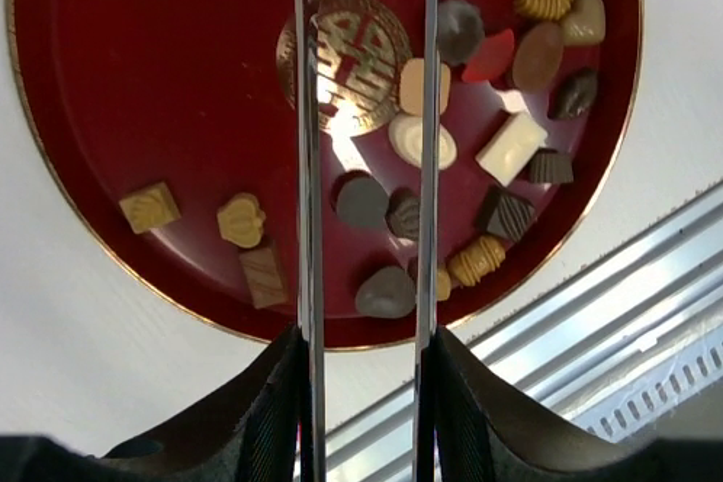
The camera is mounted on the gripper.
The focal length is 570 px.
**Question:** Is the chocolate at (x=504, y=217) narrow enough to fit in a gripper that opens to 0.06 meters?
**Answer:** Yes

**Question:** To get to the round dark-red plate at (x=147, y=22) in this view, which way must the chocolate at (x=504, y=217) slide, left or right?
**Answer:** Left

**Question:** With respect to the picture, does the round dark-red plate at (x=147, y=22) head down or up to reach the chocolate at (x=504, y=217)?
**Answer:** Down

